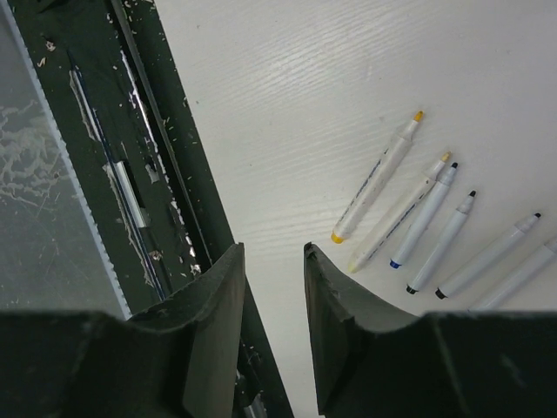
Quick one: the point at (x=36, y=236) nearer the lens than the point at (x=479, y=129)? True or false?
False
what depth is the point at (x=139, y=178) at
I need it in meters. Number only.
0.334
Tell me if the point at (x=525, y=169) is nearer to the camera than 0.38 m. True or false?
True
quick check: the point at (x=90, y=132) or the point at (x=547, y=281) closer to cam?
point at (x=547, y=281)
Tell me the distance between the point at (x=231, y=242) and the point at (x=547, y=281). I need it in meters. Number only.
0.244
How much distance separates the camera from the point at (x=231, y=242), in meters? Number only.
0.320
